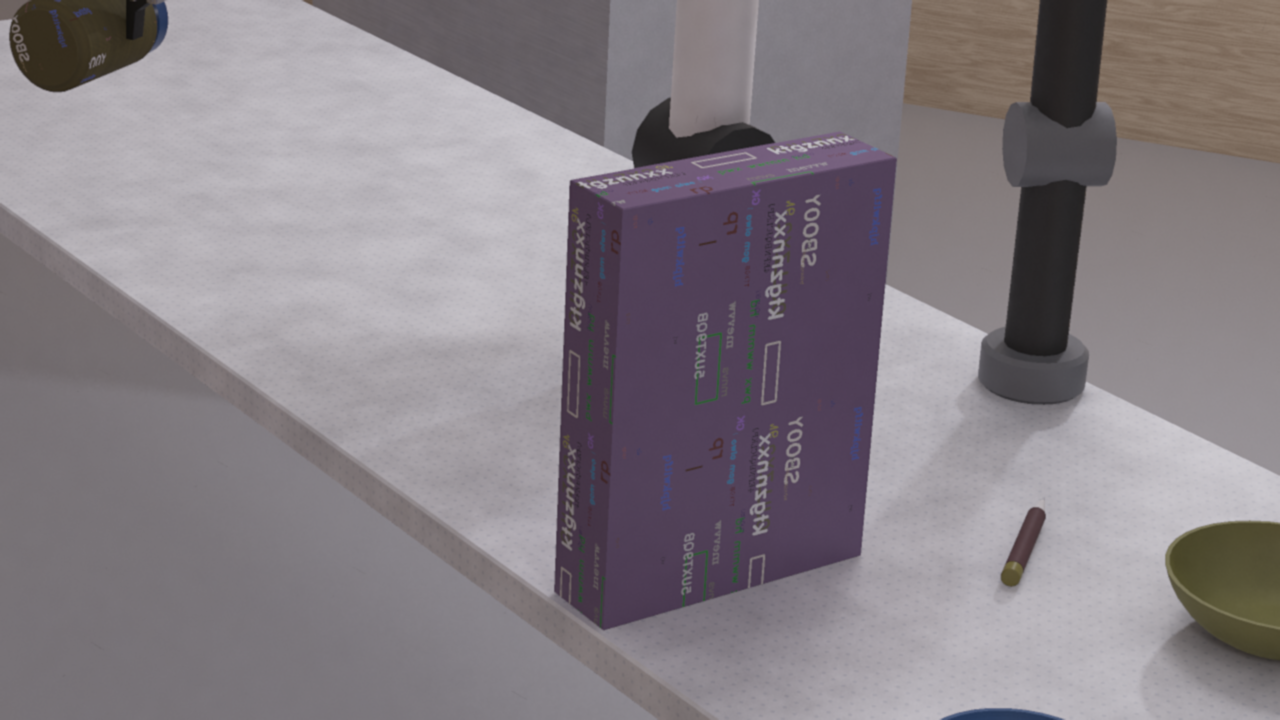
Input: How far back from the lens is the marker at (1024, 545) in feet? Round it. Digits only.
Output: 6
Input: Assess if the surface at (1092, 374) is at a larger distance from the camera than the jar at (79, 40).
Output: Yes.
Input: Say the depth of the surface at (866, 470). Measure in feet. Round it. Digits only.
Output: 6
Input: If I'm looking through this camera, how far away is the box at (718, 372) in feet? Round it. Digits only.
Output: 5
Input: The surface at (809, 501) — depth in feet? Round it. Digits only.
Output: 6
